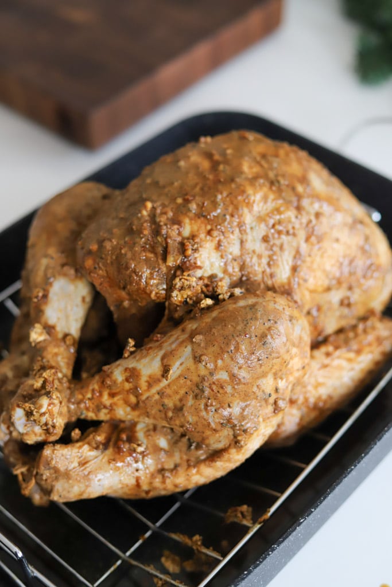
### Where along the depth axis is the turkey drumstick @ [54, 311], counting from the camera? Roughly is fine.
68 cm.

